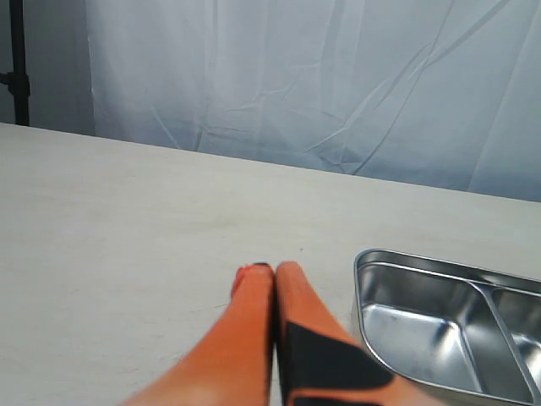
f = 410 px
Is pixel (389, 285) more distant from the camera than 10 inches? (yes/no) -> yes
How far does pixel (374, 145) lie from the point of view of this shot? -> 73.5 centimeters
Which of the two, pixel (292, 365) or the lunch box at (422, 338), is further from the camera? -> the lunch box at (422, 338)
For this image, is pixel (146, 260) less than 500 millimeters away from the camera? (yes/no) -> yes
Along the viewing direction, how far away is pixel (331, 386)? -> 6.2 centimeters
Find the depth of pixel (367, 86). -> 68.8 centimeters
